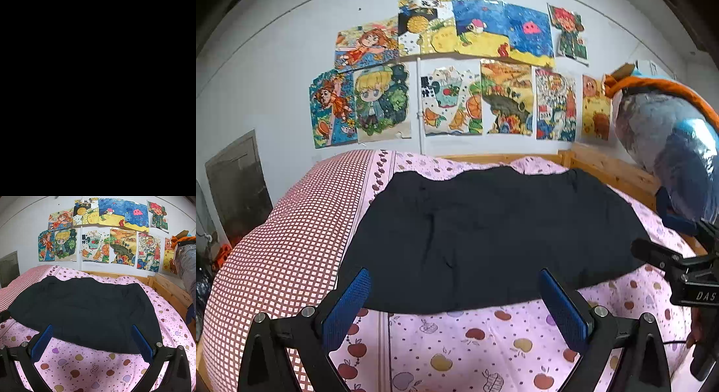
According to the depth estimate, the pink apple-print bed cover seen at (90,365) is 16.1 centimetres from the camera.
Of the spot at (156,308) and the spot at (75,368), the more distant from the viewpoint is the spot at (156,308).
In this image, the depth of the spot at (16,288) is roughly 34.7 centimetres.
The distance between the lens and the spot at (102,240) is 76.9 centimetres.
